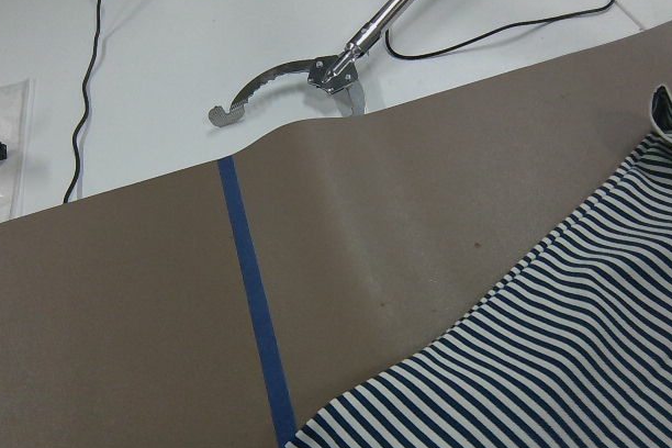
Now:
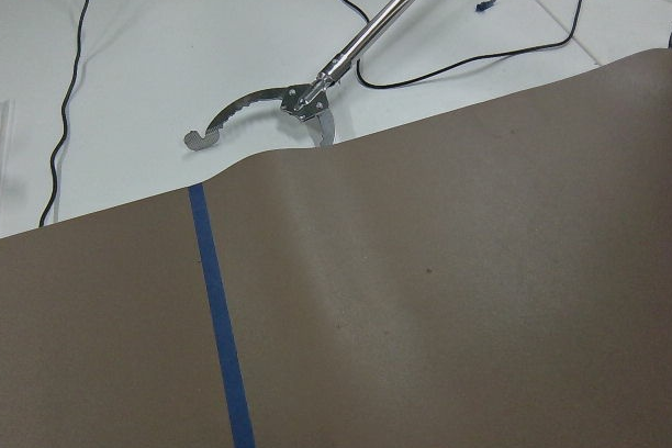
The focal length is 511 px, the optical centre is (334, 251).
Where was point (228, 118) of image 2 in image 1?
[254, 92]
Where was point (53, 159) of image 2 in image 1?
[75, 137]
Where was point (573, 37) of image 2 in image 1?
[616, 2]
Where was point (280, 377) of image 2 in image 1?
[321, 357]
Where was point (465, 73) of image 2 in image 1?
[500, 41]
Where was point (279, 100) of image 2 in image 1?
[306, 73]
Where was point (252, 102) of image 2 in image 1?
[277, 76]
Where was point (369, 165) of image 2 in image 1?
[408, 134]
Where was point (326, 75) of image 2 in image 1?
[355, 45]
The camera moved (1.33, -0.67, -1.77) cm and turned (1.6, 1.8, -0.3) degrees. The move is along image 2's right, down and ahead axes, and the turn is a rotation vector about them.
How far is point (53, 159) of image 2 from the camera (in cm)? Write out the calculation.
Match in image 1: (75, 137)
Lens distortion: small
With the camera's turn undone = (75, 137) rotated by (-1.6, -1.8, 0.3) degrees = (57, 149)
Shift in y = 149 - 159 = -10 px
Pixels from centre = 149 - 251 = -102 px
Depth = (focal length * move down - pixels from centre * move ahead) / shift = (511 * (-0.67) - (-102) * (-1.77)) / (-10) = (-342.37 - 180.54) / (-10) = -522.91 / (-10) = 52.3 cm
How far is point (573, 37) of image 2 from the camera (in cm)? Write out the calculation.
Match in image 1: (616, 2)
Lens distortion: small
With the camera's turn undone = (616, 2) rotated by (-1.6, -1.8, 0.3) degrees = (593, 25)
Shift in x = 593 - 573 = 20 px
Pixels from centre = 593 - 334 = 259 px
Depth = (focal length * move right - pixels from centre * move ahead) / shift = (511 * 1.33 - 259 * (-1.77)) / 20 = (679.63 - (-458.43)) / 20 = 1138.06 / 20 = 56.9 cm
